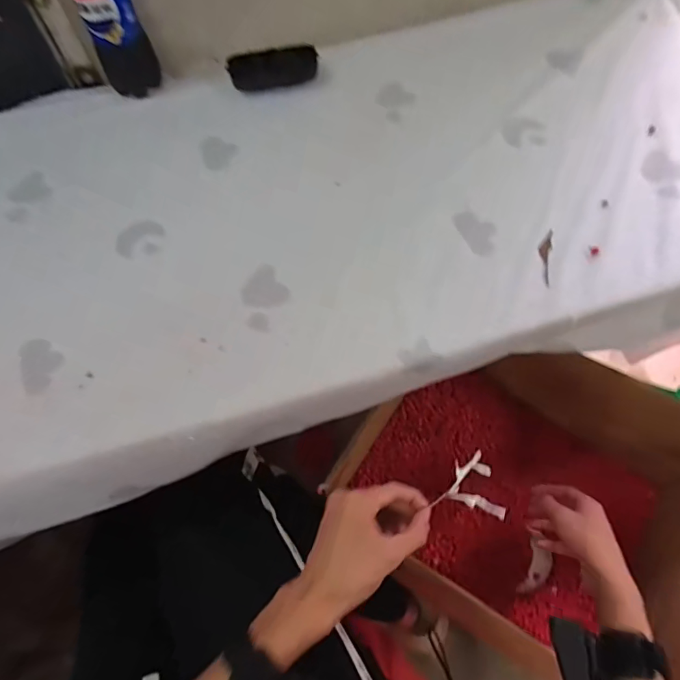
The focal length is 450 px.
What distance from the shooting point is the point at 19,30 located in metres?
0.558

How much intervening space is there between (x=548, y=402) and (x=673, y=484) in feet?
0.708

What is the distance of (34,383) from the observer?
1.315 ft

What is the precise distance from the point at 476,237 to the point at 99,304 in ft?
1.241

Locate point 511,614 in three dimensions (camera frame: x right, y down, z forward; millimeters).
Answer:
(249, 400, 659)

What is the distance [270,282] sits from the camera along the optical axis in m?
0.446

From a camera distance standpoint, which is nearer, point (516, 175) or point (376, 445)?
point (516, 175)

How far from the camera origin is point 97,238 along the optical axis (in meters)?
0.467

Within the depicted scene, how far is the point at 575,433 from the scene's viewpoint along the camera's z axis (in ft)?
2.370

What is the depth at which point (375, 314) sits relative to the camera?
42.3 cm

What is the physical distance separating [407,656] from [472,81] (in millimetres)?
900

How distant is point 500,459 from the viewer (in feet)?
2.425

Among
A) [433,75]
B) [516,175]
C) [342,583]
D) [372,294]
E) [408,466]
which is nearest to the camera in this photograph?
[342,583]

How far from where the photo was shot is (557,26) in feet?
1.991

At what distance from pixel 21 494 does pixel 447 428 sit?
21.61 inches

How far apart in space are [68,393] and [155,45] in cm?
46.2

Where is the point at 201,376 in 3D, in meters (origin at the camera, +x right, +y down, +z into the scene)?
(-0.121, 0.032, 0.396)

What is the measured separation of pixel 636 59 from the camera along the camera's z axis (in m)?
0.567

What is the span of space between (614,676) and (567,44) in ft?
2.321

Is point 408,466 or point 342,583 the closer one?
point 342,583

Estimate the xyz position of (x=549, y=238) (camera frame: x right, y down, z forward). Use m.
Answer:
(0.210, -0.102, 0.455)

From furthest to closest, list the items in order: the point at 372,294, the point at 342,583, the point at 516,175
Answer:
the point at 516,175
the point at 372,294
the point at 342,583

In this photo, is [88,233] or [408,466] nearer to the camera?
[88,233]
